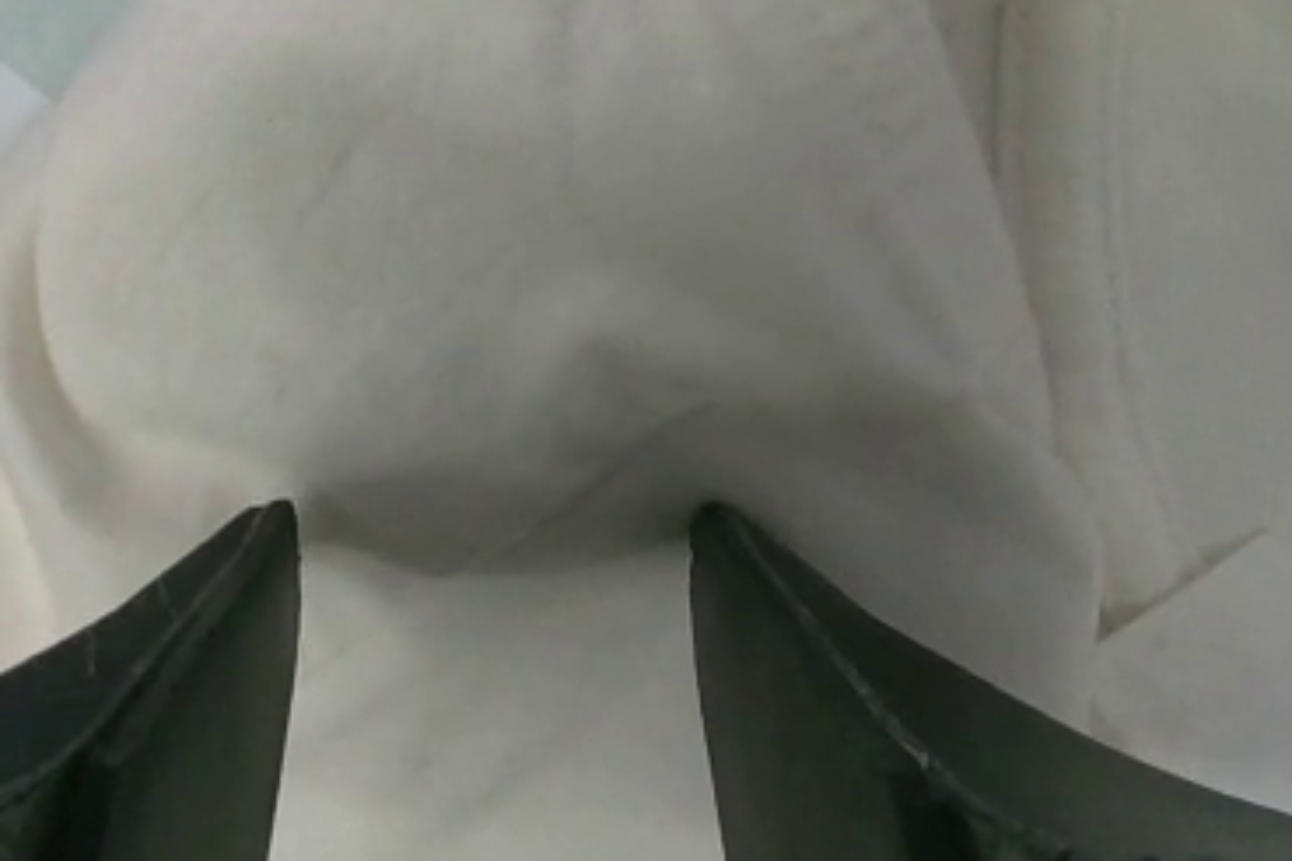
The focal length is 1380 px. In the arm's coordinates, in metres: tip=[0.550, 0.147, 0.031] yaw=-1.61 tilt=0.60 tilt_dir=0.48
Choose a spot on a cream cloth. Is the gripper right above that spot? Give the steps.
Cream cloth: at (737, 64)
Where the gripper would land: (511, 507)
Offset right in the picture ≈ 0.023 m
Offset up in the picture ≈ 0.050 m
Picture right, in the arm's axes = (cos(yaw), sin(yaw)) = (cos(-1.61), sin(-1.61)) = (-0.039, -0.999)
Picture up, in the arm's axes = (-sin(yaw), cos(yaw)) = (0.999, -0.039)
Move = offset right × picture right + offset up × picture up = 0.023 × (-0.039, -0.999) + 0.050 × (0.999, -0.039) = (0.049, -0.025) m
New position = tip + move = (0.550, 0.147) + (0.049, -0.025) = (0.599, 0.122) m
Distance to move = √(0.049² + (-0.025)²) = 0.055 m
Lined up (within 0.02 m)? 0.055 ≥ 0.02, so no
